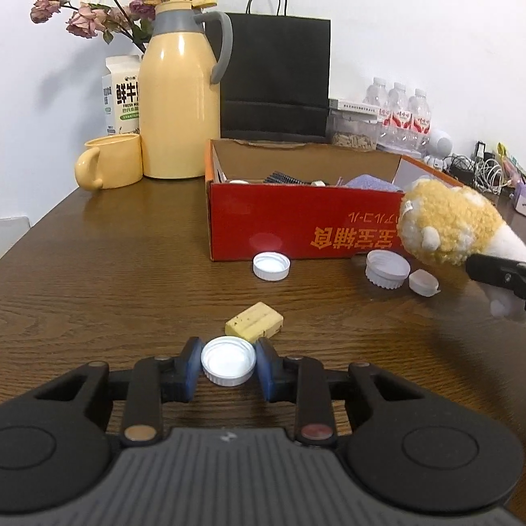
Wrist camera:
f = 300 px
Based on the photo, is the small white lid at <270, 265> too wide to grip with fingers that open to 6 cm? No.
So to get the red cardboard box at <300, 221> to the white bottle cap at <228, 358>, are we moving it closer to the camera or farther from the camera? Closer.
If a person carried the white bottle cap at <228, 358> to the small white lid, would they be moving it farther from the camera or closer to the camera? Farther.
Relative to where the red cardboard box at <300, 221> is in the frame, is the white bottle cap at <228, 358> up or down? Down.
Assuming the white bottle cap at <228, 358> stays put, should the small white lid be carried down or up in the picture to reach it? Down.
